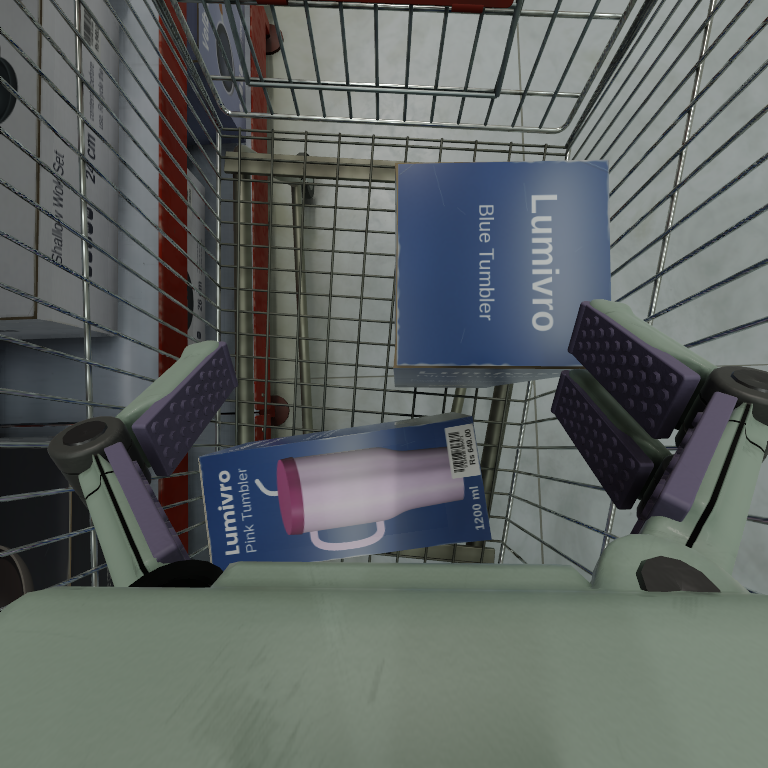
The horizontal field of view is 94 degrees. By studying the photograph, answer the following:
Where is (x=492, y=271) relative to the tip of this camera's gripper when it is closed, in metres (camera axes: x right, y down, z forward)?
(0.049, -0.047, 0.044)

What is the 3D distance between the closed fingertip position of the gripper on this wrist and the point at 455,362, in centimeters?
5.3

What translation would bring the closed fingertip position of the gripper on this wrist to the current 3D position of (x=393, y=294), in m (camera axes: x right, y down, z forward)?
(0.007, -0.098, 0.292)

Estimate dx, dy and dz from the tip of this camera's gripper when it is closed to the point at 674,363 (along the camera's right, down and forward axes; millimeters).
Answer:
(62, 4, -49)

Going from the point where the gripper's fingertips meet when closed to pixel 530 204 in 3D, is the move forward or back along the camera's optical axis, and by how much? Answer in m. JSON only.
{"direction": "forward", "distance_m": 0.045}

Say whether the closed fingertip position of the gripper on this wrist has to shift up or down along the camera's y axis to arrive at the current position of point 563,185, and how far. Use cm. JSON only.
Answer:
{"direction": "up", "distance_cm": 8.9}

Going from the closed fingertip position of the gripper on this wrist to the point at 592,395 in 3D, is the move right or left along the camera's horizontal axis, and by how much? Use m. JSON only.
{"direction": "right", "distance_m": 0.063}

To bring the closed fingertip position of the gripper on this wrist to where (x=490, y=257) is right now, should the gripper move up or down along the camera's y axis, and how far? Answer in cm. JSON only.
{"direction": "up", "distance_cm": 5.4}

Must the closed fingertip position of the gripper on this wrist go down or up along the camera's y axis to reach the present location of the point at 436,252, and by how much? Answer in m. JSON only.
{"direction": "up", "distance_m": 0.057}

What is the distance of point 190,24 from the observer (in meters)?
0.595

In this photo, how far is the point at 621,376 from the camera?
0.097m

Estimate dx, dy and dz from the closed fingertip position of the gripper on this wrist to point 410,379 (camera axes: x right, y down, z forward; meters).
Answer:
(0.015, 0.005, 0.136)

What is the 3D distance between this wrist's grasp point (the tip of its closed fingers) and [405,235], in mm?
81

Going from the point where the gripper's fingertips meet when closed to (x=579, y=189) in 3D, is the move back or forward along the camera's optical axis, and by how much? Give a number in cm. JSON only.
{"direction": "forward", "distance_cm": 4.4}

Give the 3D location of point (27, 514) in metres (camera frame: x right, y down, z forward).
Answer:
(-0.351, 0.128, 0.350)

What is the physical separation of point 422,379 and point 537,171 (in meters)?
0.141

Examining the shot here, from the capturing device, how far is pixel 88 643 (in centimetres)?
3.3

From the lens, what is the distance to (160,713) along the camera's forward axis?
1.12 inches

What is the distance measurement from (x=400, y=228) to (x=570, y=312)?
0.092 metres

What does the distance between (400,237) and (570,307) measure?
0.293 ft
